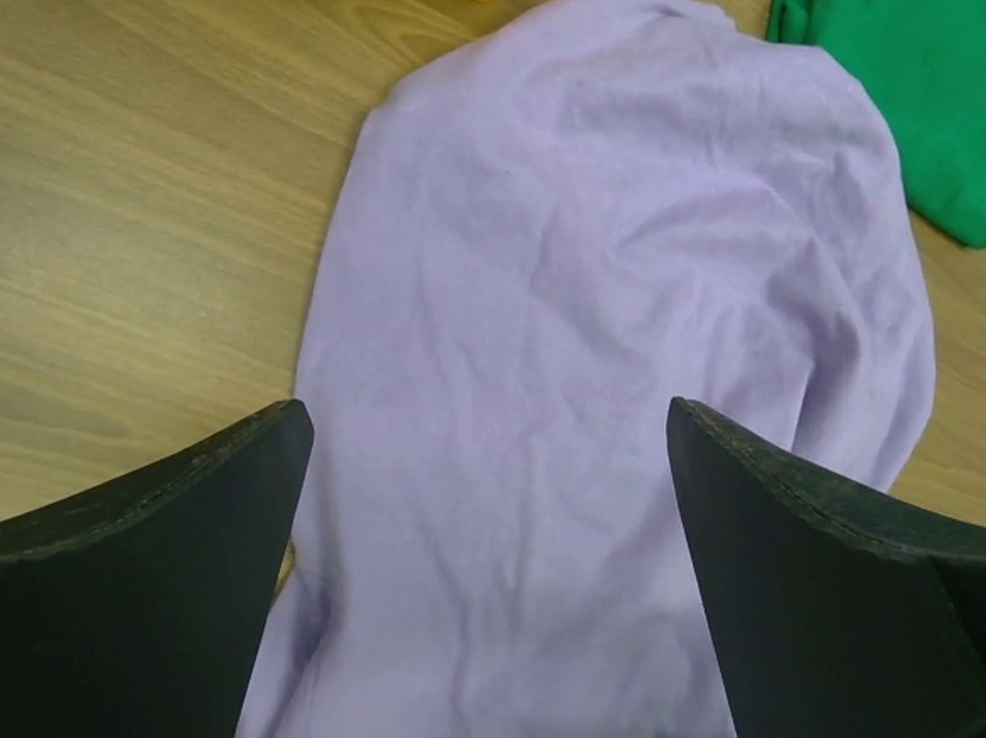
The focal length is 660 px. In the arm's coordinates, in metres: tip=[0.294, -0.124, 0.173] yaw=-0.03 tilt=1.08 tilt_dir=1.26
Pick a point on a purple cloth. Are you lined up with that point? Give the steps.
Purple cloth: at (627, 206)
Where the gripper would land, going straight down: (338, 420)
Offset right in the image ≈ 0.155 m
Offset up in the image ≈ 0.117 m
Image right, in the arm's axes = (cos(yaw), sin(yaw)) = (cos(-0.03), sin(-0.03)) = (1.000, -0.030)
Image up, in the arm's axes = (-sin(yaw), cos(yaw)) = (0.030, 1.000)
Move = offset right × image right + offset up × image up = 0.155 × (1.000, -0.030) + 0.117 × (0.030, 1.000) = (0.159, 0.112) m
Goal = tip + move = (0.294, -0.124) + (0.159, 0.112) = (0.453, -0.012) m
Distance to move = √(0.159² + 0.112²) = 0.194 m
Lined up (within 0.02 m)? 0.194 ≥ 0.02, so no
